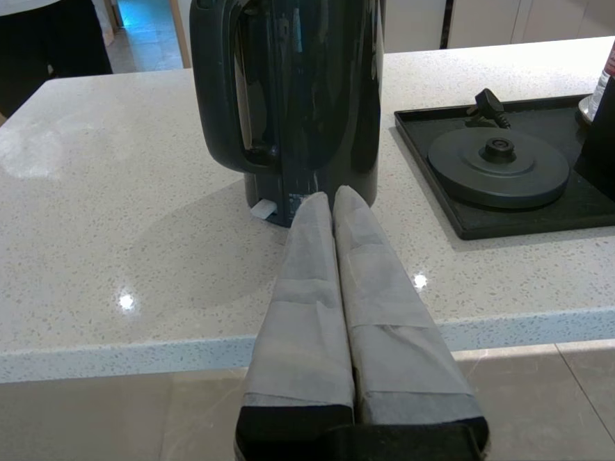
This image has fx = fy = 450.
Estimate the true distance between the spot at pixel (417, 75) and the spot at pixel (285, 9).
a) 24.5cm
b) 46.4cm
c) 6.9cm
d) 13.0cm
b

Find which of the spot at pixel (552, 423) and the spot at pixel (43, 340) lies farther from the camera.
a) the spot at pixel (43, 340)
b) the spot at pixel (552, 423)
b

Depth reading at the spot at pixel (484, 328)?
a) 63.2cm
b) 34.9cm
b

